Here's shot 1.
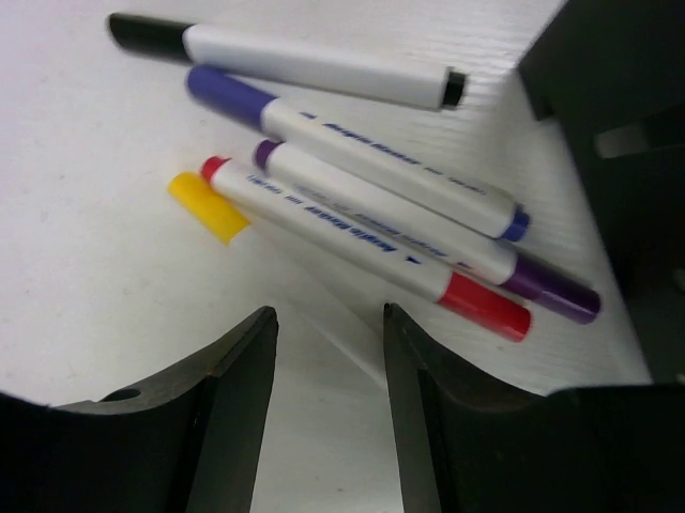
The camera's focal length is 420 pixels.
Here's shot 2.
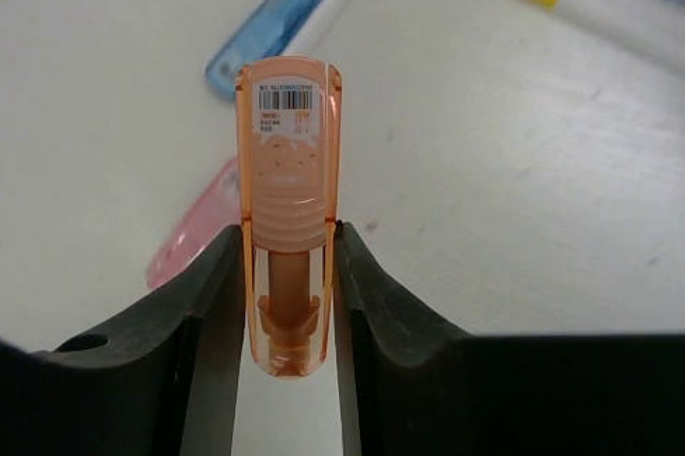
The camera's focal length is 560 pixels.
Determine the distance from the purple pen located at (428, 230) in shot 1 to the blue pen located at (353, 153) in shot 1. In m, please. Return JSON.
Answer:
{"answer_m": 0.034}
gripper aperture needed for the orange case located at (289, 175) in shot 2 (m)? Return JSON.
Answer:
{"answer_m": 0.027}
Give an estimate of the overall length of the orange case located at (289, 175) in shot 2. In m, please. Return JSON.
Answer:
{"answer_m": 0.091}
